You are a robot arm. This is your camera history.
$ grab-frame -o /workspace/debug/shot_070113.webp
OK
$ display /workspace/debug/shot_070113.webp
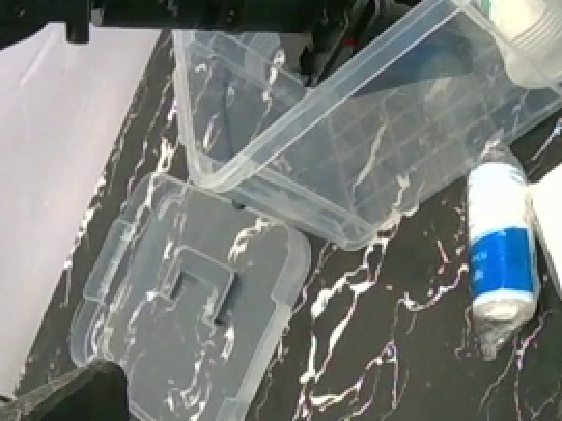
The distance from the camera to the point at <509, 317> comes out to 40 centimetres.
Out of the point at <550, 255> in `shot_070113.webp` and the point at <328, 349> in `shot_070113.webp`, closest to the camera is the point at <550, 255> in `shot_070113.webp`.
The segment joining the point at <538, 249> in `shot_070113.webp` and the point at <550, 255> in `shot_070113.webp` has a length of 2 centimetres.
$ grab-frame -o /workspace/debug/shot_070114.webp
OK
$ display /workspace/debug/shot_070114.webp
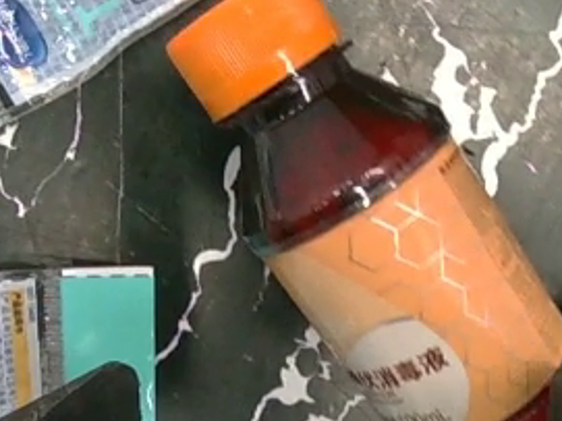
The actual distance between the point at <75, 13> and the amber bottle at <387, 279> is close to 8 centimetres.
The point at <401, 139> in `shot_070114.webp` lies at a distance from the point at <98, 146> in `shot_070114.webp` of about 7 centimetres.
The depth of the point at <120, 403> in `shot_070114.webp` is 14 centimetres.
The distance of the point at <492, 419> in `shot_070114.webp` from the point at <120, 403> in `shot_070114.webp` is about 7 centimetres.
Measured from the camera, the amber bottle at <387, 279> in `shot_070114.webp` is 14 centimetres away.
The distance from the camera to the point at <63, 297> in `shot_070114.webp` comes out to 18 centimetres.
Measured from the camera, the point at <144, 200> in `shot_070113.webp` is 73 centimetres away.
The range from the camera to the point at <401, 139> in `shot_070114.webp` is 14 centimetres.
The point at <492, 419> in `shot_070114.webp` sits 15 centimetres from the camera.
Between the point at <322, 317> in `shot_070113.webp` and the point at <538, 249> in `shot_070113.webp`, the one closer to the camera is the point at <538, 249> in `shot_070113.webp`.
